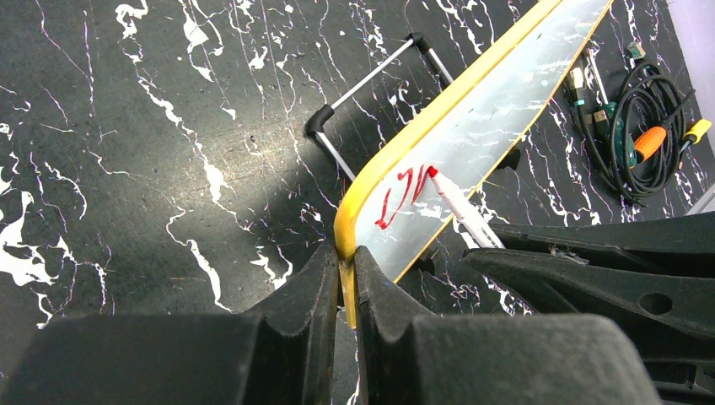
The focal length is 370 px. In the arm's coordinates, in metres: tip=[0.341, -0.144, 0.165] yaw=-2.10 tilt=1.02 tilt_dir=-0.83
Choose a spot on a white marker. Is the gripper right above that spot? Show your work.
White marker: pixel (465, 211)
Where the gripper would land: (264, 240)
Gap right in the image ≈ 0.055 m
Gap up in the image ≈ 0.016 m
Image right, in the arm's axes = (cos(yaw), sin(yaw)) = (cos(-2.10), sin(-2.10)) = (-0.505, -0.863)
Image up, in the arm's axes = (-sin(yaw), cos(yaw)) = (0.863, -0.505)
Move = gap right × image right + gap up × image up = 0.055 × (-0.505, -0.863) + 0.016 × (0.863, -0.505) = (-0.014, -0.056) m
New position = tip + move = (0.341, -0.144) + (-0.014, -0.056) = (0.327, -0.200) m
Length of the move = √((-0.014)² + (-0.056)²) = 0.058 m
Lined up (within 0.02 m)? 0.058 ≥ 0.02, so no
